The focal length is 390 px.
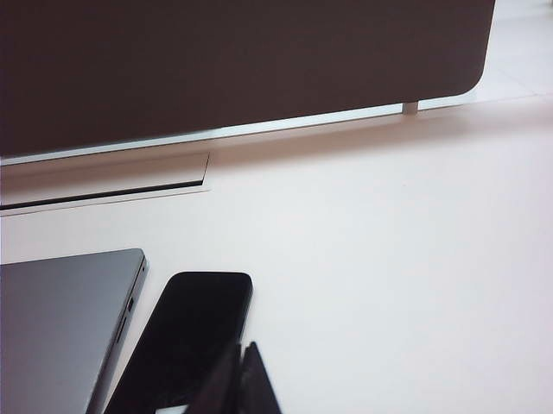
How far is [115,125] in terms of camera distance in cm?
61.0

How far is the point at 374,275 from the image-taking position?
0.358m

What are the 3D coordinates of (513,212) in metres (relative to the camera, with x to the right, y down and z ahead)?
(0.238, 0.007, 0.404)

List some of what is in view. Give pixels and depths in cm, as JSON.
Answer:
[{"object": "phone", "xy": [186, 341], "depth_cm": 31.1}]

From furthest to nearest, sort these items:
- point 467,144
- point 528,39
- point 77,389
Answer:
point 528,39, point 467,144, point 77,389

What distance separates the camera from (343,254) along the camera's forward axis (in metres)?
0.384

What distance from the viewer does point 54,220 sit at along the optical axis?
50.3 cm

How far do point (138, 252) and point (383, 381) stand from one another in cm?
25.8

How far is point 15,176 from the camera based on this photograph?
623 millimetres

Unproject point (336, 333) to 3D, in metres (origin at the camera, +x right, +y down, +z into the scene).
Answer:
(0.044, 0.101, 0.312)

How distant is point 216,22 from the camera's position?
51.7 centimetres

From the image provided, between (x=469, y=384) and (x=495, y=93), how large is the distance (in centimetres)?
53.8

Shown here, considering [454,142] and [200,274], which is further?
[454,142]

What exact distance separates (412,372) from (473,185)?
0.835 ft

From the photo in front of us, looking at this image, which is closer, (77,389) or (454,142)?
(77,389)

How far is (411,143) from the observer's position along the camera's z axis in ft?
1.804

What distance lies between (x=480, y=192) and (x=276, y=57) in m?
0.319

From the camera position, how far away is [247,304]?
34.1cm
